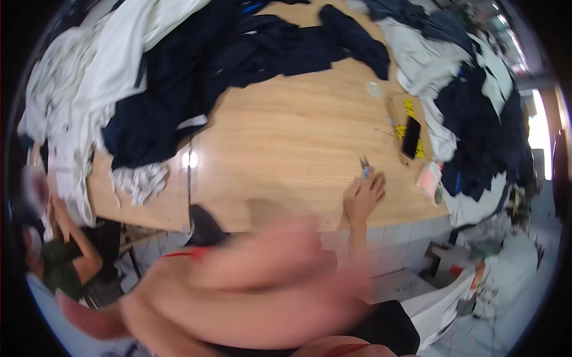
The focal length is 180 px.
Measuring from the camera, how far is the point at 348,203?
1.806 ft

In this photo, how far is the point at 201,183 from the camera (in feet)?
1.603

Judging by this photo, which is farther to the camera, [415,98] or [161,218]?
[415,98]

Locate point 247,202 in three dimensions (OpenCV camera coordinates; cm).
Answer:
(-11.3, 6.9, 50.2)

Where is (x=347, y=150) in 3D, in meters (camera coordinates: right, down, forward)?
(0.187, -0.084, 0.555)

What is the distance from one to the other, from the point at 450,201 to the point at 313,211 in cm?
72.6

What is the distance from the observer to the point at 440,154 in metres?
0.577

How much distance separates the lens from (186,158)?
18.74 inches

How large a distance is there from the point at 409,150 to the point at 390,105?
17.8 centimetres

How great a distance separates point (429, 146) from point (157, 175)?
98.8 cm

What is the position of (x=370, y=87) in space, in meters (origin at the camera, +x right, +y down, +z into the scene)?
(0.302, -0.330, 0.564)

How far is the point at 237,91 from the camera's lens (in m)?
0.482

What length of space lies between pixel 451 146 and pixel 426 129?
13.8 centimetres

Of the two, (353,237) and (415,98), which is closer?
(353,237)

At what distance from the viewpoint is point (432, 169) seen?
1.815 feet

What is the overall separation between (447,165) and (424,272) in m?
1.827

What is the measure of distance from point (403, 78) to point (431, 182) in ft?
1.451

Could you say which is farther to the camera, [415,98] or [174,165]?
[415,98]

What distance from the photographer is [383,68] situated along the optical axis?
1.777 feet

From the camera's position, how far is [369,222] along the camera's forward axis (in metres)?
0.595

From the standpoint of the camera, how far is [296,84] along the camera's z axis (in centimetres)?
52.0
